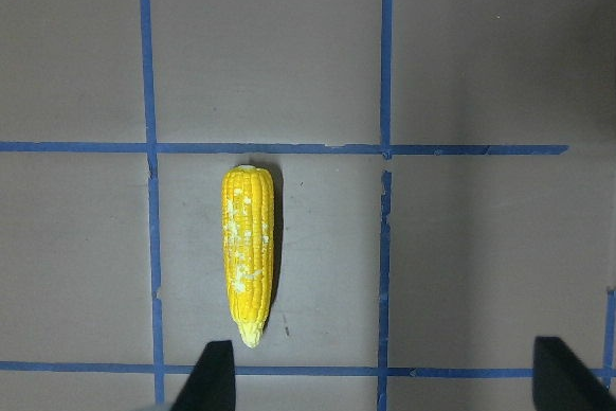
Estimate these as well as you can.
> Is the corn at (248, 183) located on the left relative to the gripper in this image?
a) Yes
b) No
a
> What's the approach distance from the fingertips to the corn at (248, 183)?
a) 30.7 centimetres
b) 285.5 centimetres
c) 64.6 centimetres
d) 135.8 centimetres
a
